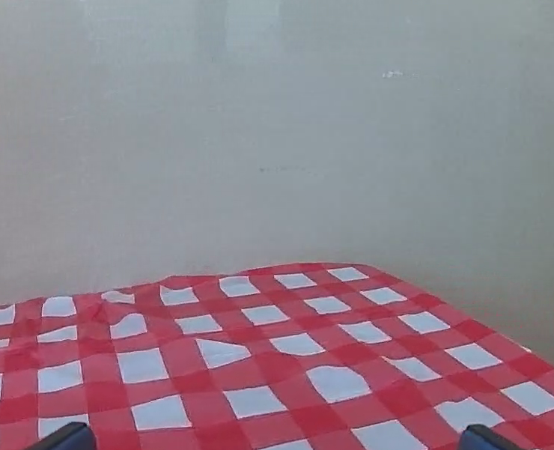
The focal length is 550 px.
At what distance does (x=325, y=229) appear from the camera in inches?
22.36

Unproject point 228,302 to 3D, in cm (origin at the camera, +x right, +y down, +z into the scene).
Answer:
(-4.0, 6.4, 45.8)

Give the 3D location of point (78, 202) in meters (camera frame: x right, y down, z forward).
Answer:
(-0.176, -0.023, 0.476)

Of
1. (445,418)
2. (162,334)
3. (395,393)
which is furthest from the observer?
(162,334)

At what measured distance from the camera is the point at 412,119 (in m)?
0.578

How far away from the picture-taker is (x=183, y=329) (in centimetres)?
40.6

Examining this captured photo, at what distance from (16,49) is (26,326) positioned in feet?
0.775

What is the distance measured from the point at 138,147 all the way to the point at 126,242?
0.087 meters

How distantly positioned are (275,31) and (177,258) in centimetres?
23.5

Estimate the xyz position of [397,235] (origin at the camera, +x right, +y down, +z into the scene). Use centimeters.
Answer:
(13.1, 1.0, 60.0)

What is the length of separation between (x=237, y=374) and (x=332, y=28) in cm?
35.3

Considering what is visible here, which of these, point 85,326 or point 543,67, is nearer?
point 85,326

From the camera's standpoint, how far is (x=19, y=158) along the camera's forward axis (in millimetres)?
450

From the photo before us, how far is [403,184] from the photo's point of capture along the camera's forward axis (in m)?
0.590

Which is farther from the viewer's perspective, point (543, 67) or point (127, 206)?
point (543, 67)

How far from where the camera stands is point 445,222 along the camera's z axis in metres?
0.621

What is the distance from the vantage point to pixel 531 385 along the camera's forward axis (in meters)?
0.324

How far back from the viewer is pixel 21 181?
454 mm

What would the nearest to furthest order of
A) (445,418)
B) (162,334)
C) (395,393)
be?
(445,418) → (395,393) → (162,334)

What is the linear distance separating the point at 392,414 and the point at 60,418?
0.191m

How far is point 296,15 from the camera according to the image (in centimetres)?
51.2

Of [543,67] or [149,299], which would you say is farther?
[543,67]

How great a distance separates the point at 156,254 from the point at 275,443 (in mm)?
275
